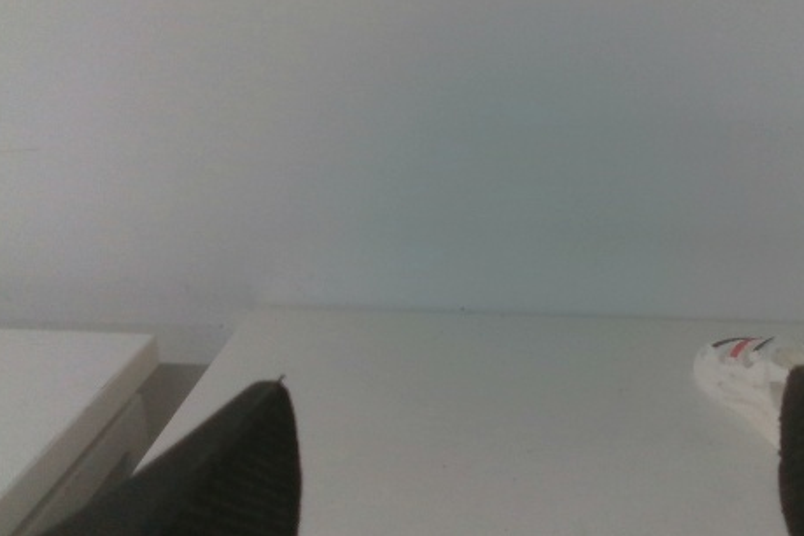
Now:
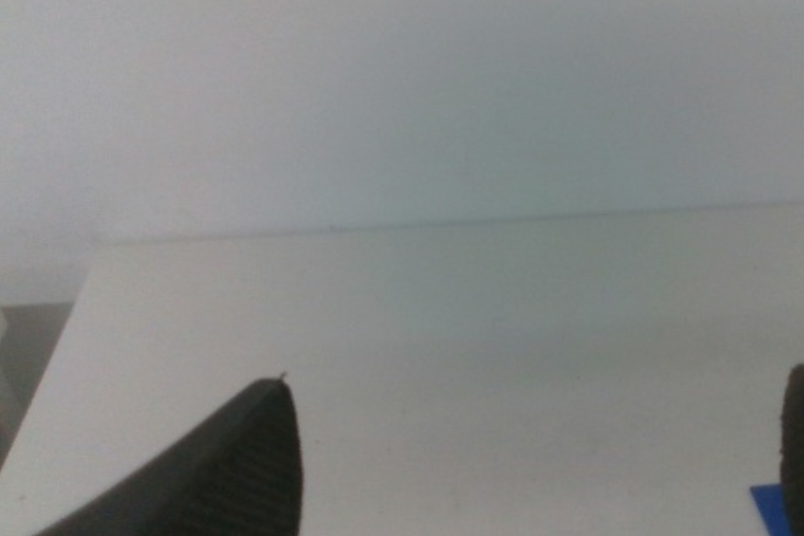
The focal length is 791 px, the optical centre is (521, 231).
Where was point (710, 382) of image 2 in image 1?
out of view
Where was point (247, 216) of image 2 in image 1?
[388, 290]
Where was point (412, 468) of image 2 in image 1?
[537, 504]
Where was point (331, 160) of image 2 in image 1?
[473, 239]
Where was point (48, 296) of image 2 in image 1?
[198, 356]
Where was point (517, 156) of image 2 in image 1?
[649, 251]
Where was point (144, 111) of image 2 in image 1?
[317, 178]
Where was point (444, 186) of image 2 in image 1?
[575, 276]
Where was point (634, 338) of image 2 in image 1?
[771, 422]
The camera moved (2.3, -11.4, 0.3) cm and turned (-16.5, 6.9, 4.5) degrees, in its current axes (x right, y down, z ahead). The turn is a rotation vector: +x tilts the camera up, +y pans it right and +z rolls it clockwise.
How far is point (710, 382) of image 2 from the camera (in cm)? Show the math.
Same point in image 1: out of view, so can't triangulate
Depth: about 51.0 cm
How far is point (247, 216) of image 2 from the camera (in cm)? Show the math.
Same point in image 1: (388, 290)
Lens distortion: small
Corrected for the turn = (388, 290) rotated by (16.5, -6.9, -4.5) degrees = (280, 73)
Shift in y = 73 - 216 = -143 px
Pixels from centre = 73 - 231 = -158 px
Depth = (focal length * move down - pixels from centre * move ahead) / shift = (791 * (-11.4) - (-158) * 0.3) / (-143) = (-9017.4 - (-47.4)) / (-143) = -8970 / (-143) = 62.7 cm
